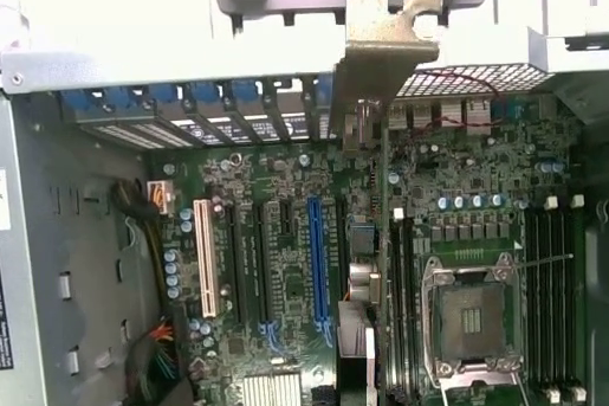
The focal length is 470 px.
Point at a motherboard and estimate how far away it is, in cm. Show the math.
Position in the image: (447, 227)
Opposite edges: (167, 285), (585, 278)
Apparent size = sqrt((585 - 167)^2 + (285 - 278)^2) = 418 px
Physical size: about 31.9 cm
Depth = focal length * physical size / apparent size = 470 * 31.9 / 418 = 35.9 cm
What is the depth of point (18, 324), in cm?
20.5
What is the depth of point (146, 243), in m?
0.34
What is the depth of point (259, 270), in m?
0.35
